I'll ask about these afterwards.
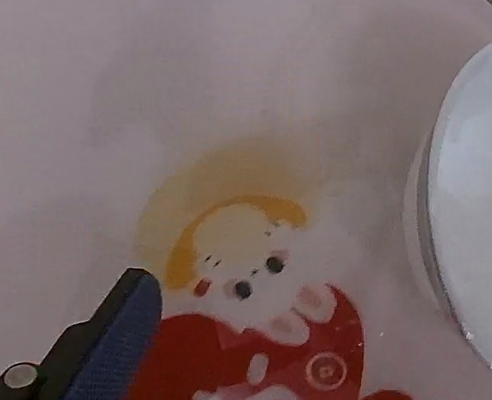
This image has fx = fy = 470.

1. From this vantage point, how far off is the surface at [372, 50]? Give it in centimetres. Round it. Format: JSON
{"estimate_cm": 24}
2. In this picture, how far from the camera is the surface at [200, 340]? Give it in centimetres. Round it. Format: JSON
{"estimate_cm": 20}
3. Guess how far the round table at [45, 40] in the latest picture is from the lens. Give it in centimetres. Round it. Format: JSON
{"estimate_cm": 21}
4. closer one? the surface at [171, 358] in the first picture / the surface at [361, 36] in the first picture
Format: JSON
{"estimate": "surface at [171, 358] in the first picture"}
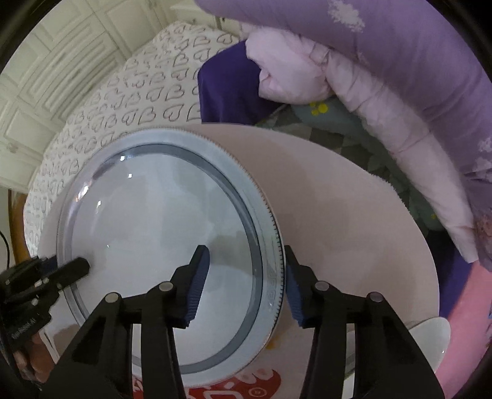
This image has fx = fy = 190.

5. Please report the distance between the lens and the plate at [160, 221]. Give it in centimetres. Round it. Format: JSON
{"estimate_cm": 13}
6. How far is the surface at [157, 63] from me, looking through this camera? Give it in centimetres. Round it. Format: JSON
{"estimate_cm": 75}
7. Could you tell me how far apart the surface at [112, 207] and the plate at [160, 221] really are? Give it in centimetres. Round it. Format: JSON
{"estimate_cm": 5}
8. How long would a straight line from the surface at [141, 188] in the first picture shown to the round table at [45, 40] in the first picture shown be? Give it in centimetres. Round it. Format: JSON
{"estimate_cm": 8}
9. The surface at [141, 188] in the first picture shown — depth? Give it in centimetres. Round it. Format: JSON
{"estimate_cm": 21}
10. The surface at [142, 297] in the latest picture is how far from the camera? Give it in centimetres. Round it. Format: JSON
{"estimate_cm": 7}
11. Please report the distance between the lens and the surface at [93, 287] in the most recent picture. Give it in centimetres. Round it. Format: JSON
{"estimate_cm": 13}
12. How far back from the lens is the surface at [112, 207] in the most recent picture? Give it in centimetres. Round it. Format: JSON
{"estimate_cm": 14}
